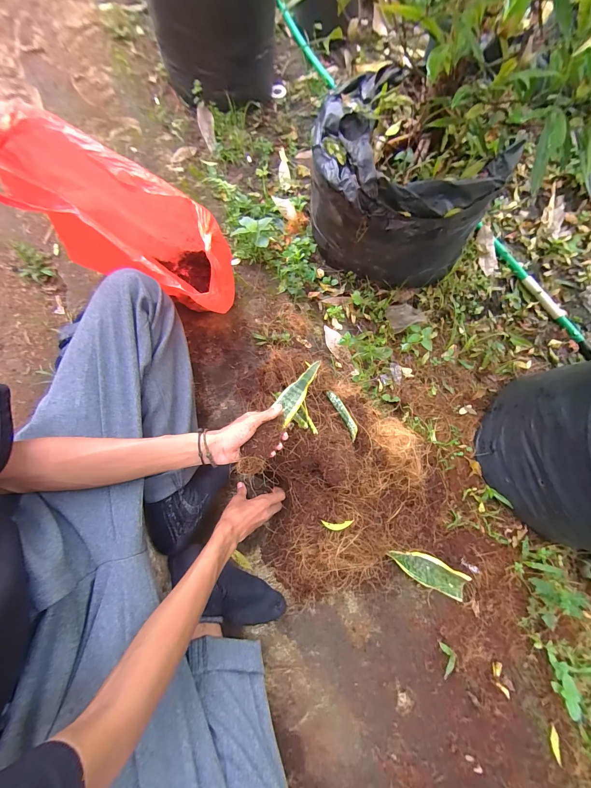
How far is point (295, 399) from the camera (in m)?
0.495
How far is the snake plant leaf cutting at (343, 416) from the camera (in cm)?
54.7
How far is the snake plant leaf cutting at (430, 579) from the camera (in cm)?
54.6
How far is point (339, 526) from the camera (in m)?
0.490
